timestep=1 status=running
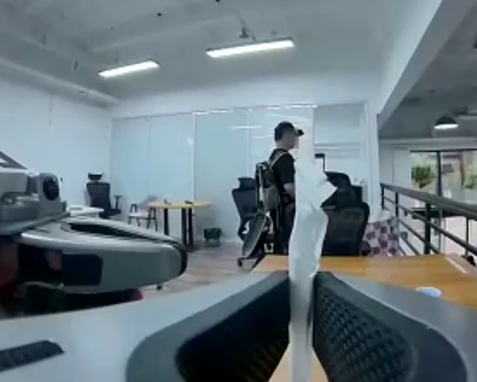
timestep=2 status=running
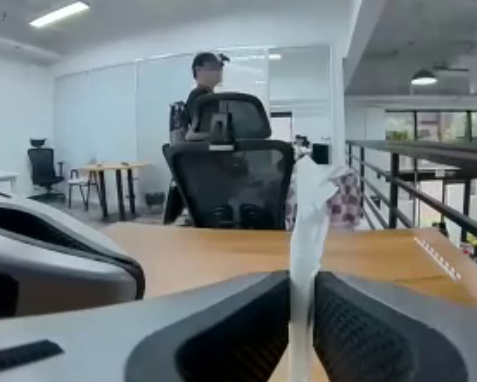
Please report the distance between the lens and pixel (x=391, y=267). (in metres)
0.46m
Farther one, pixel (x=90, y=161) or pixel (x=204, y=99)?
pixel (x=90, y=161)
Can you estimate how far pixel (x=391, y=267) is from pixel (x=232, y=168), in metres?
0.73m
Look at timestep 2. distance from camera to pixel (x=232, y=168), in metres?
1.07m
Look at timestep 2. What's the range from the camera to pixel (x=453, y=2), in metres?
2.63m
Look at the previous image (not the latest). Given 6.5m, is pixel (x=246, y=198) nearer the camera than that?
yes
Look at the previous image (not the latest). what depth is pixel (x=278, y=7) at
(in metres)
3.26m
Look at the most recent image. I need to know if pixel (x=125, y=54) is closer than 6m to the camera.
yes
